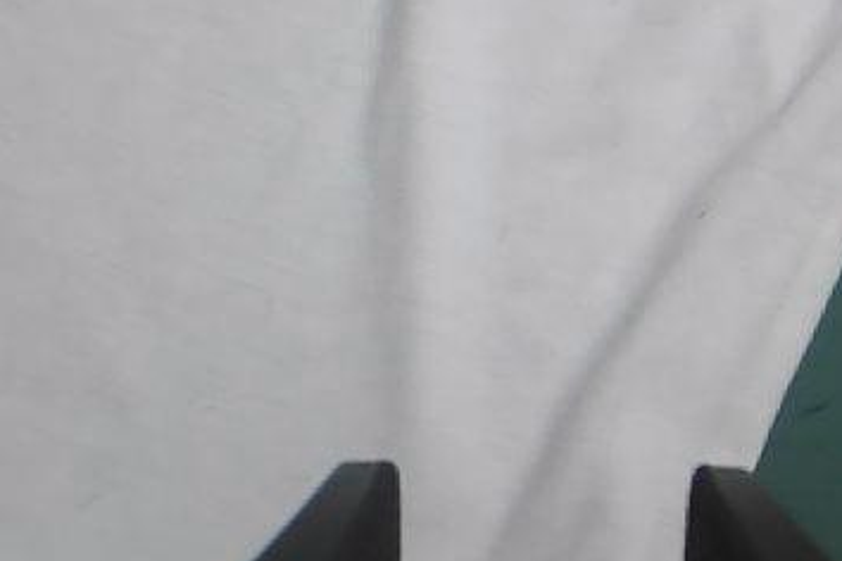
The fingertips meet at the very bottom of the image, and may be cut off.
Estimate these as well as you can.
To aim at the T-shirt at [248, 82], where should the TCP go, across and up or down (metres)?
left: 0.078, then up: 0.001
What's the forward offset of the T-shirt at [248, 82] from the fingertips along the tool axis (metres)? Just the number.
0.210
